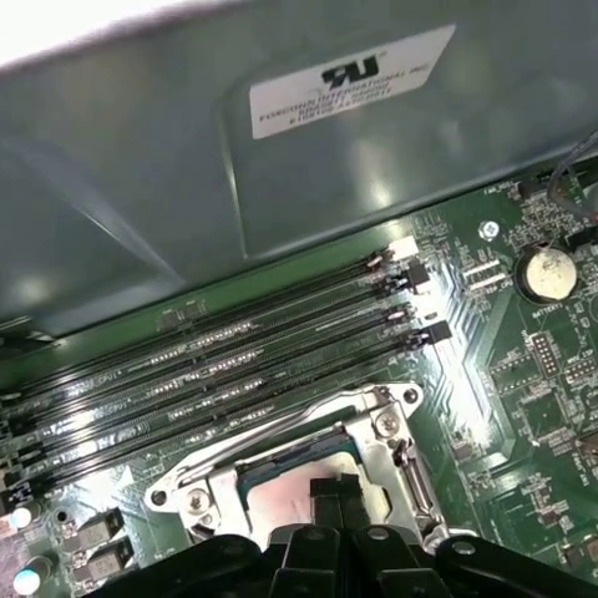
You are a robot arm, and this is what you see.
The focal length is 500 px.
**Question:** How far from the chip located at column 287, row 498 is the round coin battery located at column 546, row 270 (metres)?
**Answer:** 0.125 m

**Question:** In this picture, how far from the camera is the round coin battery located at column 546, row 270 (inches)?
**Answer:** 7.2 in

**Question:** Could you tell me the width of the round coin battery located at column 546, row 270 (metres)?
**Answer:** 0.023 m

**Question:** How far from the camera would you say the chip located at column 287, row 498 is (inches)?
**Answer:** 6.5 in

